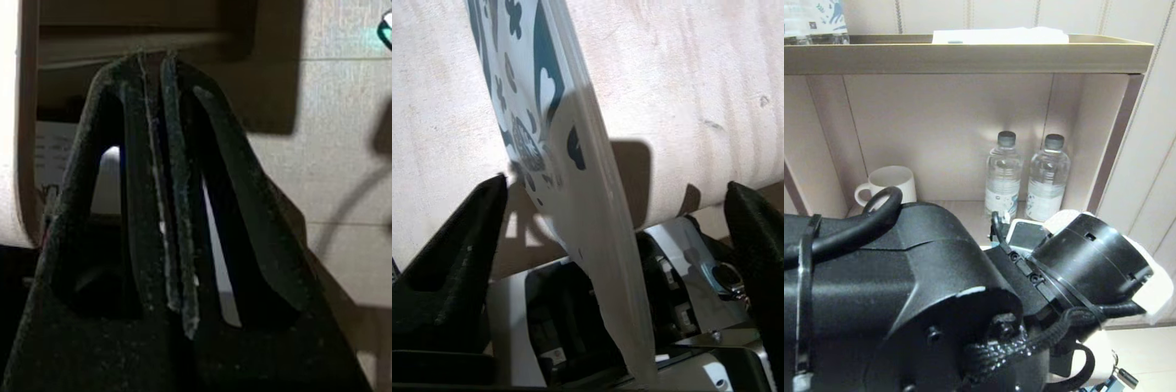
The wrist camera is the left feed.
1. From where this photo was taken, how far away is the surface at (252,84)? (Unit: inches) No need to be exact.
The surface at (252,84) sits about 39 in away.
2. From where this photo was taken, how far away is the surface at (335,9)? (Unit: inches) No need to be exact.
The surface at (335,9) sits about 37 in away.
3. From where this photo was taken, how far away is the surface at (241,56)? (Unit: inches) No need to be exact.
The surface at (241,56) sits about 38 in away.
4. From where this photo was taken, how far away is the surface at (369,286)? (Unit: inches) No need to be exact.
The surface at (369,286) sits about 40 in away.
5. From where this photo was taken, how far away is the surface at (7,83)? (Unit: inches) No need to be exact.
The surface at (7,83) sits about 10 in away.
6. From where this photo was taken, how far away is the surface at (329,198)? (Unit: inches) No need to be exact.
The surface at (329,198) sits about 39 in away.
